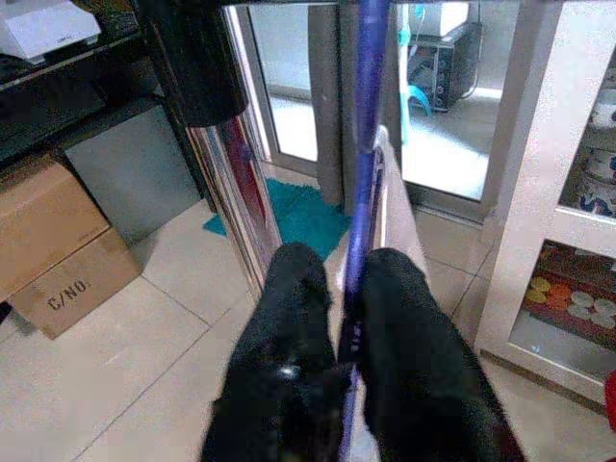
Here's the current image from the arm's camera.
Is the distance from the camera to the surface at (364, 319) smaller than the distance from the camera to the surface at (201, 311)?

Yes

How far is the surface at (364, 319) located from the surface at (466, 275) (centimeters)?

106.4

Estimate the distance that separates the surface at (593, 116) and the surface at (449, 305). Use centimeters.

60.5

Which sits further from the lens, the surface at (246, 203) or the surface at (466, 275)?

surface at (466, 275)

